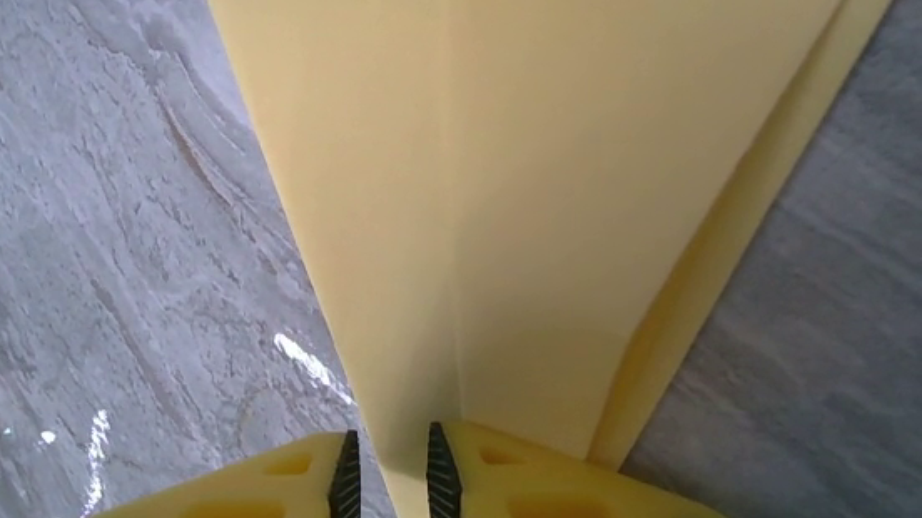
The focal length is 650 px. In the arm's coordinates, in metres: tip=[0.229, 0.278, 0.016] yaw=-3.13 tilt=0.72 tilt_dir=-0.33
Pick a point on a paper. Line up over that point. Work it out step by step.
Paper: at (518, 30)
Where the gripper would land: (421, 440)
Offset right in the image: about 0.016 m
Offset up in the image: about 0.058 m
Image right, in the arm's axes = (cos(yaw), sin(yaw)) = (cos(-3.13), sin(-3.13)) = (-1.000, -0.012)
Image up, in the arm's axes = (-sin(yaw), cos(yaw)) = (0.012, -1.000)
Move = offset right * image right + offset up * image up = 0.016 * (-1.000, -0.012) + 0.058 * (0.012, -1.000) = (-0.015, -0.058) m
Target = tip + move = (0.229, 0.278) + (-0.015, -0.058) = (0.214, 0.220) m
Distance to move = sqrt((-0.015)^2 + (-0.058)^2) = 0.060 m
Lined up before the move (within 0.02 m)? 0.060 >= 0.02, so no
